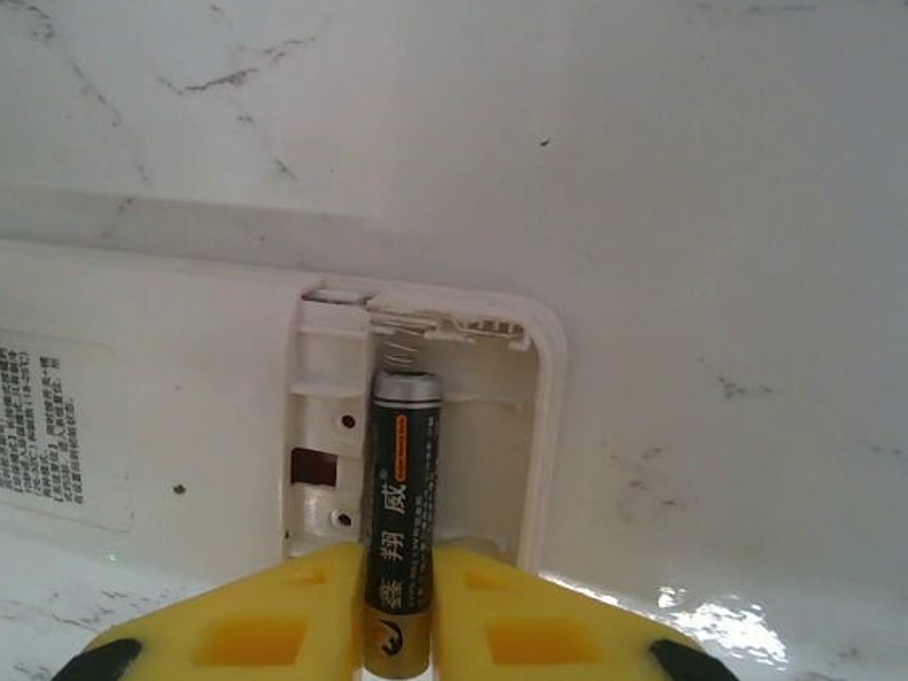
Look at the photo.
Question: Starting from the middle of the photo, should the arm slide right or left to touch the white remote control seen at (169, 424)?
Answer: left

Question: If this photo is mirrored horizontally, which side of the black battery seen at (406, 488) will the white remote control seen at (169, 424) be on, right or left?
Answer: right

